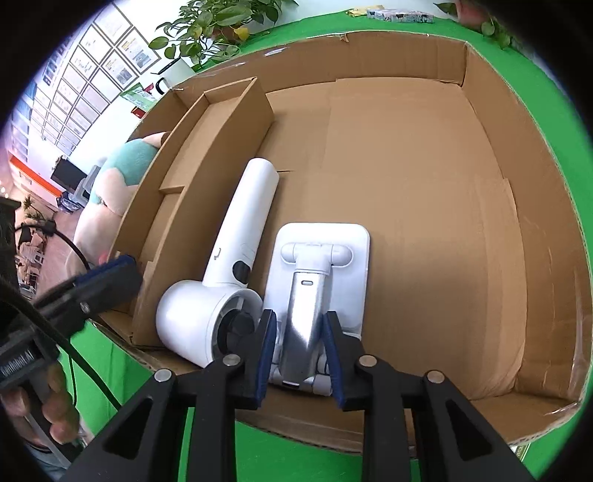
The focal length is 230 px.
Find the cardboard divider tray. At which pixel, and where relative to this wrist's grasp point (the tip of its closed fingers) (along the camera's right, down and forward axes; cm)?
(208, 156), offset (-7.0, -11.2, 2.3)

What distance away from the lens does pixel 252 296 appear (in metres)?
0.13

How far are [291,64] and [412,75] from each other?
163 mm

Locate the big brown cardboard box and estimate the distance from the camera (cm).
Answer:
[426, 185], 15.1 cm

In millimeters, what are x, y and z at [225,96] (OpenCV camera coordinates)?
(-84, -183, 206)

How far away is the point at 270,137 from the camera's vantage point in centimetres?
22.7

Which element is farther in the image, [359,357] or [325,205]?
[325,205]

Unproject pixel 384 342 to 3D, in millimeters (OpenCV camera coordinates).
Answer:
(54, 54, 127)

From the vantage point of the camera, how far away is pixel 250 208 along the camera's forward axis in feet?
0.51

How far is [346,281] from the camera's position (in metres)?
0.13

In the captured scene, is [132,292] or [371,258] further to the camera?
[371,258]

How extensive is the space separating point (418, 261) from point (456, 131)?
0.15 m

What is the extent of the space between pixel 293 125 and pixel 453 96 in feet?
0.66

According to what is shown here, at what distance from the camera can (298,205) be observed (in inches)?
7.15

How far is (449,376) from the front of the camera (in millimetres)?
104

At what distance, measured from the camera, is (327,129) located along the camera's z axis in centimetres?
20.4

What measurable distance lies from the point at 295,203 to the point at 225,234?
6.7cm

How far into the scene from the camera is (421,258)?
0.447ft

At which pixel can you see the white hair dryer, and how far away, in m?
(230, 267), 0.134 m

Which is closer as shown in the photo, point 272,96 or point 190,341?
point 190,341
